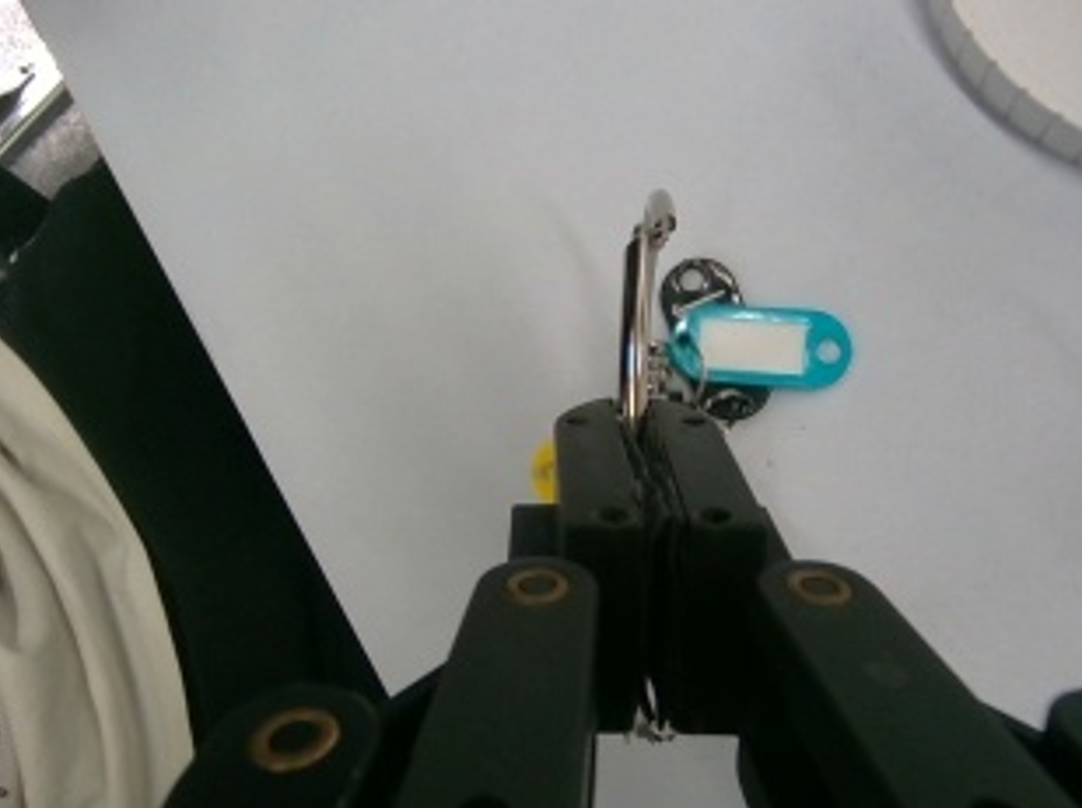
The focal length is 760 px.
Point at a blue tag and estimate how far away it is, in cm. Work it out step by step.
Position in the image: (775, 348)
Edges: (674, 341), (852, 351)
Apparent size = √((852 - 674)² + (351 - 341)²) = 178 px
Actual size ≈ 4.8 cm
Depth = focal length · actual size / apparent size = 760 · 4.8 / 178 = 20.5 cm
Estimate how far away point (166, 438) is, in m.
0.374
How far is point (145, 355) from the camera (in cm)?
38.1
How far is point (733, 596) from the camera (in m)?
0.082
